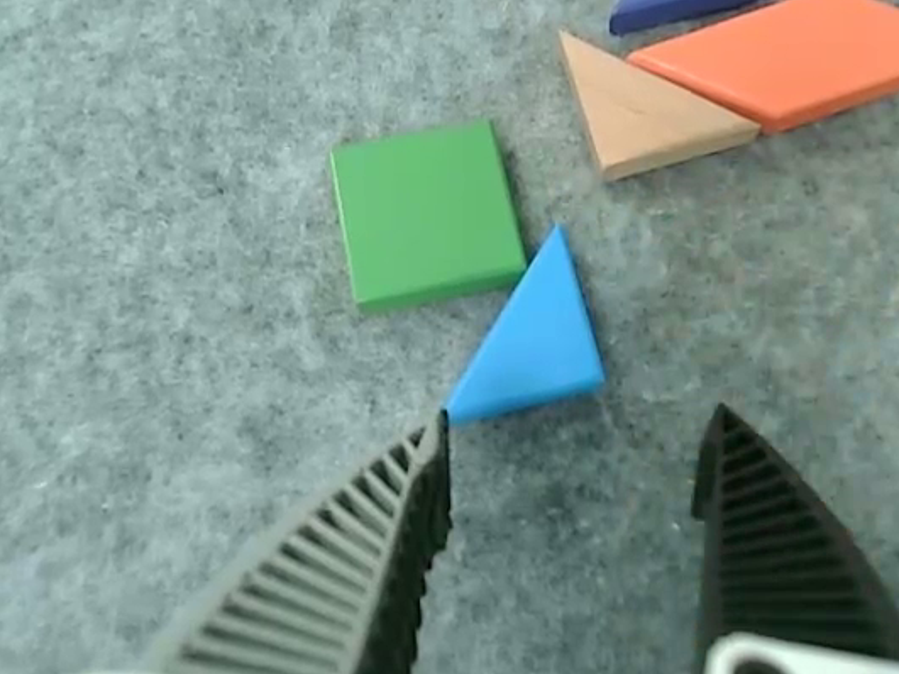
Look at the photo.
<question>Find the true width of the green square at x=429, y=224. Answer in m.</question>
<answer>approximately 0.031 m</answer>
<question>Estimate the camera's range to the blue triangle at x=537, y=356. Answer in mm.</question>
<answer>approximately 132 mm</answer>
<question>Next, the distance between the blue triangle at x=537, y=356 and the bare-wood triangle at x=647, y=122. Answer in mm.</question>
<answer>approximately 52 mm</answer>
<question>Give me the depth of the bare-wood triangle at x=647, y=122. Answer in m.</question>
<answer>approximately 0.148 m</answer>
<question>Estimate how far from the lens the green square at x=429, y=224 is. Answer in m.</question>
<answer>approximately 0.140 m</answer>
